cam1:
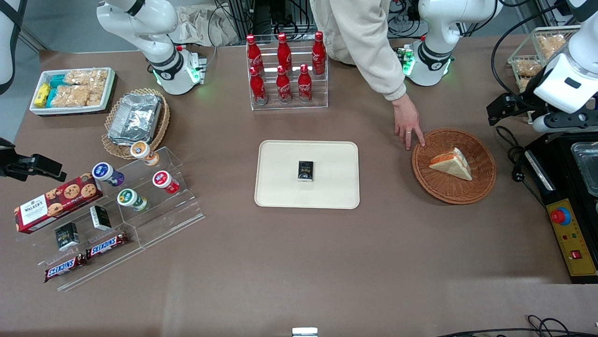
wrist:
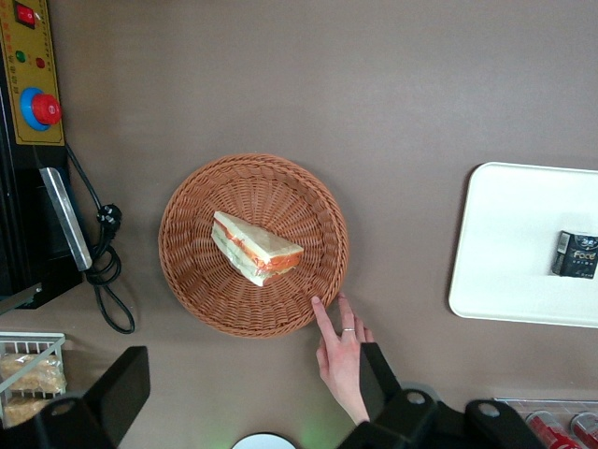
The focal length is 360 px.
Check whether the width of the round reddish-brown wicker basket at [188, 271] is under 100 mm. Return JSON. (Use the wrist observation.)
{"value": false}
